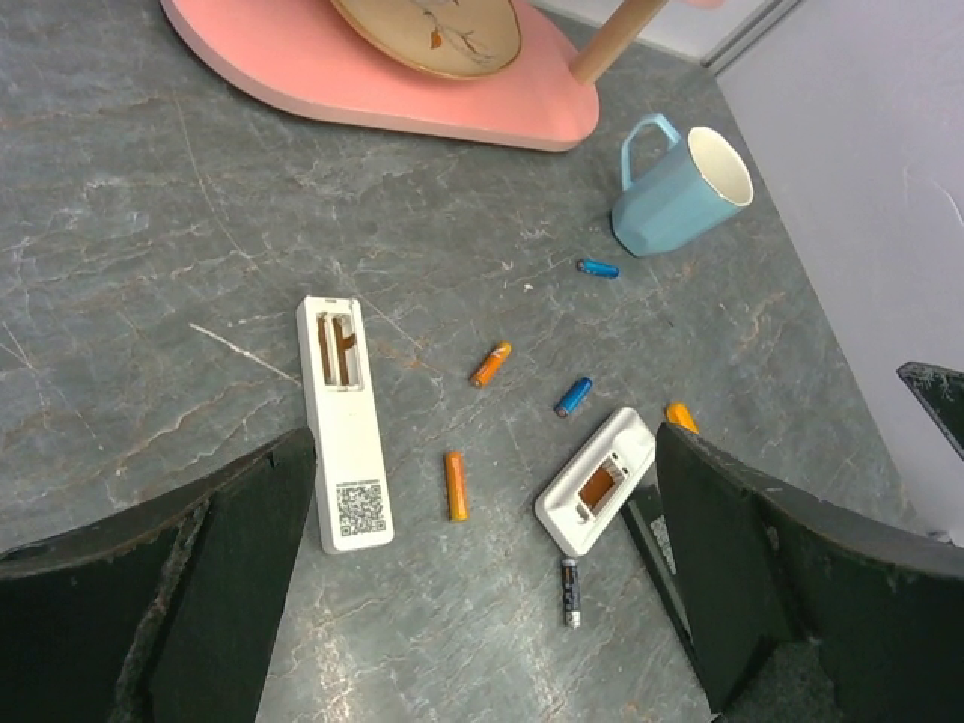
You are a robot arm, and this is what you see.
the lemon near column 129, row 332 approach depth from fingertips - no lemon in view
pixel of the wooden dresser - not visible
